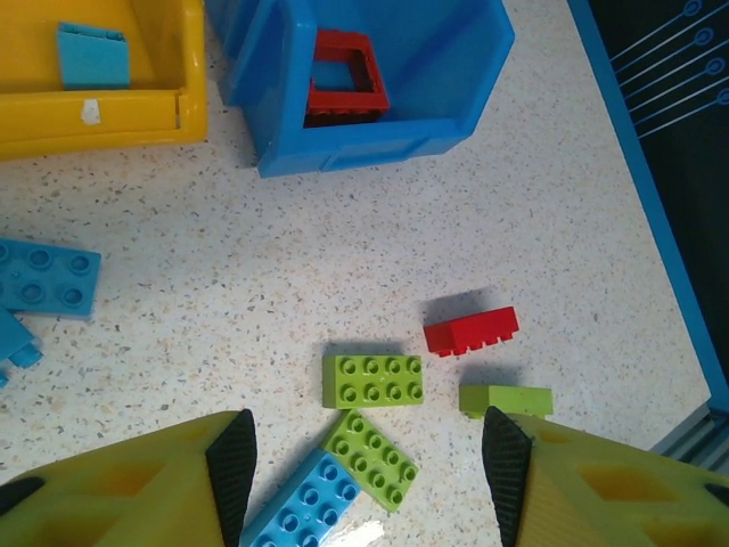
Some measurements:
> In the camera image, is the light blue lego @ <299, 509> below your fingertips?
Yes.
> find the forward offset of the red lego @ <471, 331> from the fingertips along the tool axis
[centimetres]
18.8 cm.
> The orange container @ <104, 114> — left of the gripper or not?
Yes.
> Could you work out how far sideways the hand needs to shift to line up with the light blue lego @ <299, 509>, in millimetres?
38 mm to the left.
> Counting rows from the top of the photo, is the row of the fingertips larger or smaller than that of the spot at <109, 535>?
Smaller.
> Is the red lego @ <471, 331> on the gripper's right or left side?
Right.
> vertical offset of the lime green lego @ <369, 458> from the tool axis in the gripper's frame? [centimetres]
15.1 cm down.
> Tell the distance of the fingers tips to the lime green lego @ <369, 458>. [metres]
0.195 m.
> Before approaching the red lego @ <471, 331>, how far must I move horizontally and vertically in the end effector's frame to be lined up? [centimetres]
6.9 cm to the right, 10.2 cm down.
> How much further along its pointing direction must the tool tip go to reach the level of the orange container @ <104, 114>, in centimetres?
15.5 cm.
